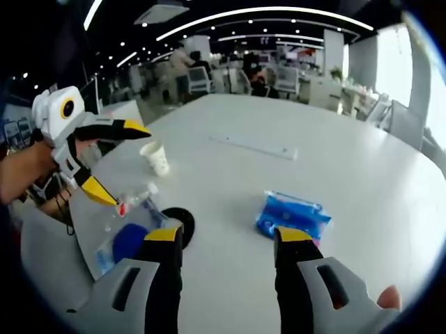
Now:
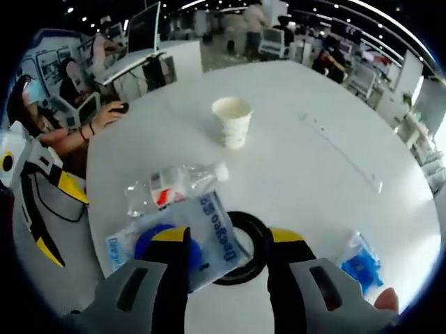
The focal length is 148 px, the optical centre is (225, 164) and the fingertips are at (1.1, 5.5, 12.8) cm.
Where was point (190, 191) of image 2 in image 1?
[136, 201]
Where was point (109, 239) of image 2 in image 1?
[97, 251]
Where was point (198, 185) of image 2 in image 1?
[140, 197]
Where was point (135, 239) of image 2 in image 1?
[111, 244]
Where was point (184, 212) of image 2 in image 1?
[135, 214]
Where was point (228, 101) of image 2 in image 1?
[149, 145]
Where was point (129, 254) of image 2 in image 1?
[111, 256]
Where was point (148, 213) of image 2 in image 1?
[116, 224]
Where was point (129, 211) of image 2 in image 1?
[106, 229]
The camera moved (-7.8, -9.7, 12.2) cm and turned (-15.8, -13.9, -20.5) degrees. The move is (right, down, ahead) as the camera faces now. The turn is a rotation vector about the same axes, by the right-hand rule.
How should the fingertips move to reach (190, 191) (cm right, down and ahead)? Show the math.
Same point in image 1: (136, 201)
Lens distortion: large, but it has little effect on this depth
With the camera's turn undone = (136, 201) rotated by (15.8, 13.9, 20.5) degrees = (180, 135)
Shift in y = 135 - 191 = -56 px
Pixels from centre = 135 - 164 = -29 px
Depth = (focal length * move down - pixels from centre * move ahead) / shift = (148 * (-9.7) - (-29) * 12.2) / (-56) = (-1435.6 - (-353.8)) / (-56) = -1081.8 / (-56) = 19.3 cm
Right of the camera: about -4.8 cm
Down from the camera: about 3.6 cm
From the fingertips = (right, down, depth) - fingertips = (-4.8, 3.6, 19.3) - (1.1, 5.5, 12.8) = (-5.9, -1.9, 6.5) cm
Would closing now pinch that exact spot? no
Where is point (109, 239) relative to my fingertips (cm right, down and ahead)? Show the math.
Same point in image 1: (97, 251)
Lens distortion: too large to triangulate
Depth: about 16.3 cm
Right of the camera: about -19.3 cm
Down from the camera: about 12.3 cm
From the fingertips = (right, down, depth) - fingertips = (-19.3, 12.3, 16.3) - (1.1, 5.5, 12.8) = (-20.4, 6.8, 3.5) cm
Would closing now pinch that exact spot? no
